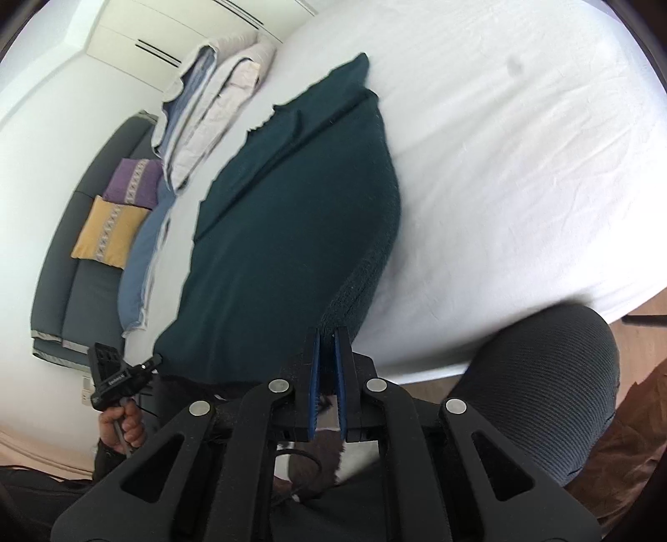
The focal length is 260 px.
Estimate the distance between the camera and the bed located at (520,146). 191 mm
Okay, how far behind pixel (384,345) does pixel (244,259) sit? 168 mm
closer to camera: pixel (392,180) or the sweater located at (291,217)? pixel (392,180)
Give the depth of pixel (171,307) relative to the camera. 666 mm
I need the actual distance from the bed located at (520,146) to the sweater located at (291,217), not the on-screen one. 311 mm
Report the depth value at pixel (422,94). 280 mm
